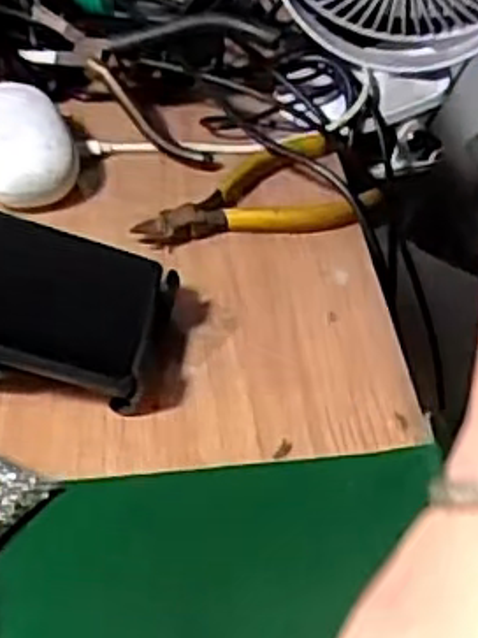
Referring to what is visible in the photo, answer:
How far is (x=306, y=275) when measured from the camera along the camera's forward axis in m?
0.46

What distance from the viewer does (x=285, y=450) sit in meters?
0.37

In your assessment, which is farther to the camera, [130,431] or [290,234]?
[290,234]

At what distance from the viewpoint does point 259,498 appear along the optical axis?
1.168ft

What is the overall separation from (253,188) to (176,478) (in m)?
0.20

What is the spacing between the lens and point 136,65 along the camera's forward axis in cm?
56.2

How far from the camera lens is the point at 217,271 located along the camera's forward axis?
1.523 feet

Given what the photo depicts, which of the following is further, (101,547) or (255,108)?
(255,108)

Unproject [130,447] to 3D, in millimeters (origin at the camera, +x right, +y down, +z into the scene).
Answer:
(-41, 49, 378)

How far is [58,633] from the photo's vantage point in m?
0.32

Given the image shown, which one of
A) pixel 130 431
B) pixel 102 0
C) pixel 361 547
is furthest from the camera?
pixel 102 0

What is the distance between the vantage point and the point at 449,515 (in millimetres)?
222

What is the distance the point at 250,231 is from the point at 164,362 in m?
0.10

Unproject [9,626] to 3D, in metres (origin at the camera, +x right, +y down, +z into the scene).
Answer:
(-0.073, 0.098, 0.318)

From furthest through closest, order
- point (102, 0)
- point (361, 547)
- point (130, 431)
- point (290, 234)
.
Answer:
point (102, 0)
point (290, 234)
point (130, 431)
point (361, 547)

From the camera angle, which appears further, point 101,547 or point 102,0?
point 102,0

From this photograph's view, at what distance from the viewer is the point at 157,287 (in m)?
0.42

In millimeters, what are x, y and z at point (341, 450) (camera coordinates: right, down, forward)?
(39, 50, 372)

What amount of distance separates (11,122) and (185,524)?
25.1cm

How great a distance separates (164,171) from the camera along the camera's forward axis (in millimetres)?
531

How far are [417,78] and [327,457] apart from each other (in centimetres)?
30.4
